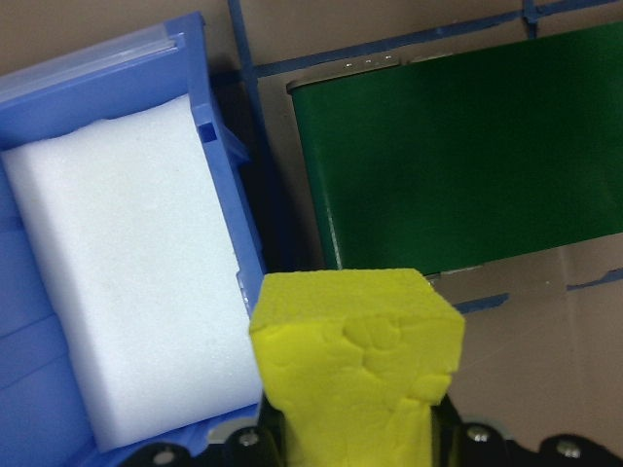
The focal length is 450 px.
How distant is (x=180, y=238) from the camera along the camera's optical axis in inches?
14.25

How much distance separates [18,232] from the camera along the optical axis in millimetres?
352

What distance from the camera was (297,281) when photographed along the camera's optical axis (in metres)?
0.15

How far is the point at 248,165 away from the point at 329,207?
10.3cm

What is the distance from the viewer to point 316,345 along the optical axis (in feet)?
0.40

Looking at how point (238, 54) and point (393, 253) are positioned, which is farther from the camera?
point (238, 54)

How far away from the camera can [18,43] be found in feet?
1.26

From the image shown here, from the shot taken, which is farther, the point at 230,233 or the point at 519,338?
the point at 519,338

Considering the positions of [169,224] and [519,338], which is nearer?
[169,224]

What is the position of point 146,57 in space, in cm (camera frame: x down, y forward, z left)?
(-12.5, 32.0, 12.0)

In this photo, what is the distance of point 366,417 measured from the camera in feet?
0.42

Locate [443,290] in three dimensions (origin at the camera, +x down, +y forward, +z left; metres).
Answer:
(0.050, 0.397, -0.113)

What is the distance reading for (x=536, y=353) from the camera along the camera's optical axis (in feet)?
1.32

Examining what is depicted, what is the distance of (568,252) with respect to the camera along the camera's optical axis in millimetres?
396

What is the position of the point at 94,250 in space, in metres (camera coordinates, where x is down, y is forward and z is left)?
(0.013, 0.361, 0.177)

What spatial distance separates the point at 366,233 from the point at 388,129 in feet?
0.25

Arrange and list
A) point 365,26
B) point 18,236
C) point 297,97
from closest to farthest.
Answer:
point 297,97 < point 18,236 < point 365,26

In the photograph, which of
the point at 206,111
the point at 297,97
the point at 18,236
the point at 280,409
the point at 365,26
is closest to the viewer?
the point at 280,409

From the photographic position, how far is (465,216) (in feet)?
1.06

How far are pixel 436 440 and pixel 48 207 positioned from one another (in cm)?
34.7

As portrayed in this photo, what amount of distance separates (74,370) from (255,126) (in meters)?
0.25

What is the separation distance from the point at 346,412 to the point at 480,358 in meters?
0.31

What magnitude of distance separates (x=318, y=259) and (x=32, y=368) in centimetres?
23.0
